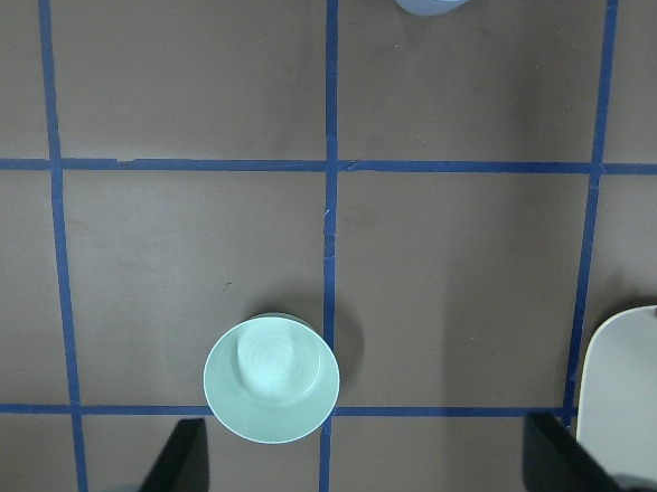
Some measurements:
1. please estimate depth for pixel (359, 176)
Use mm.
About 465 millimetres
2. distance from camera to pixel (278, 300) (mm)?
About 488 millimetres
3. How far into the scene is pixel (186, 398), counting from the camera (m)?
About 0.506 metres
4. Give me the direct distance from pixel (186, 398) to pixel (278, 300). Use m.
About 0.135 metres
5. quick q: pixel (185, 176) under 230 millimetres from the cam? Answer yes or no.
No
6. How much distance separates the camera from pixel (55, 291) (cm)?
About 48.2 centimetres
